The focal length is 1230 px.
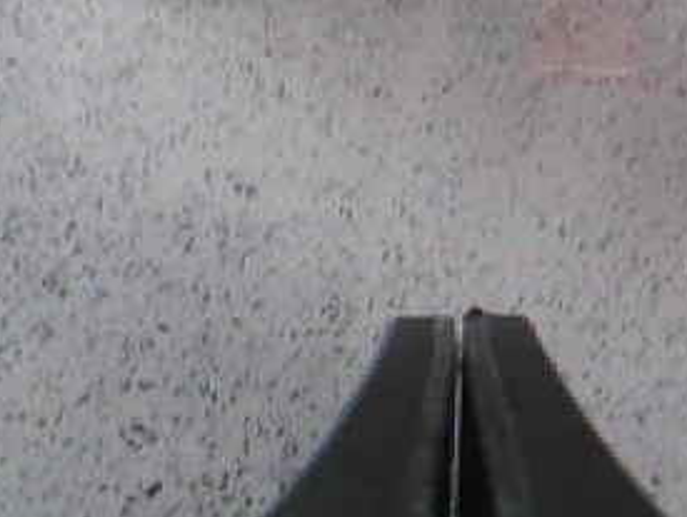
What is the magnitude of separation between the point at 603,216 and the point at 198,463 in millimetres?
125

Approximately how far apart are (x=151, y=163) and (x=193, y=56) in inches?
1.52

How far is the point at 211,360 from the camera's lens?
0.951ft

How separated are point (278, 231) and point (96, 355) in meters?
0.054

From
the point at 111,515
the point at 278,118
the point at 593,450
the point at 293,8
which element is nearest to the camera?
the point at 593,450

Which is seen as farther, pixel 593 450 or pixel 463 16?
pixel 463 16

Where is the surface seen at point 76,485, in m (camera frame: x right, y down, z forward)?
(-0.055, 0.047, 0.272)

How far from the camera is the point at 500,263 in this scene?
0.315 m

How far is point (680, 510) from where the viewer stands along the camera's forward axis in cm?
28.1

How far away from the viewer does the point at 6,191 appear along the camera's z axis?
1.013 feet

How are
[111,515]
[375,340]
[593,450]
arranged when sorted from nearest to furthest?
1. [593,450]
2. [111,515]
3. [375,340]

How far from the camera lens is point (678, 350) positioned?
1.004 ft

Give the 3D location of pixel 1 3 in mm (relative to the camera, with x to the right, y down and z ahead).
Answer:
(-93, -70, 340)

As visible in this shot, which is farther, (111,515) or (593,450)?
(111,515)

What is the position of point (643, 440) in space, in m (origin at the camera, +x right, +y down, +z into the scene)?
(0.070, 0.042, 0.290)

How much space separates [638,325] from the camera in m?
0.309

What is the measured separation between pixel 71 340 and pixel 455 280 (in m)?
0.092

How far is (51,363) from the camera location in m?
0.286

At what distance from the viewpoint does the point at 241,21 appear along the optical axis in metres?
0.348

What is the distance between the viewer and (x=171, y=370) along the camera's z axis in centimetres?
28.8

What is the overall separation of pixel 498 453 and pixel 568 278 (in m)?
0.232

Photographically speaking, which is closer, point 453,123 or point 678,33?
point 453,123
